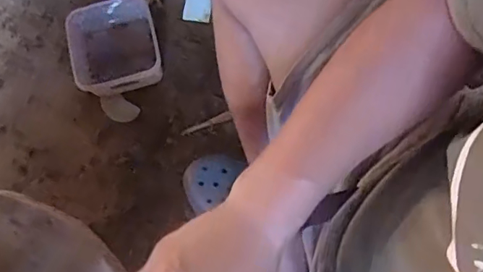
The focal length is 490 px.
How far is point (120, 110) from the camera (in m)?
0.800
